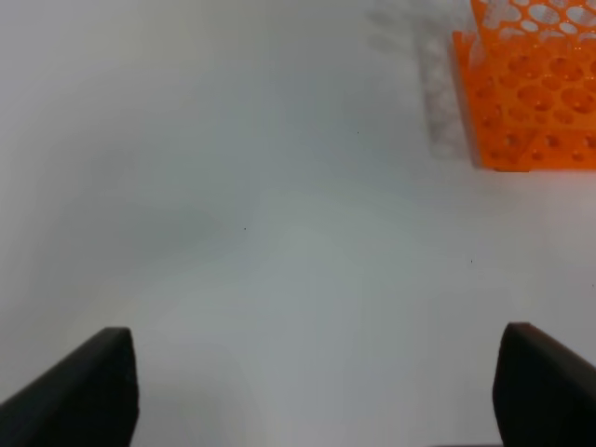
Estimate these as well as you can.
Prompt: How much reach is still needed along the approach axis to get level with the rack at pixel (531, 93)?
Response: The fingertips would come level with the rack at pixel (531, 93) after a forward move of 0.349 m.

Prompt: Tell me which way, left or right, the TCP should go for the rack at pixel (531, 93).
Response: The rack at pixel (531, 93) lies to the gripper's right.

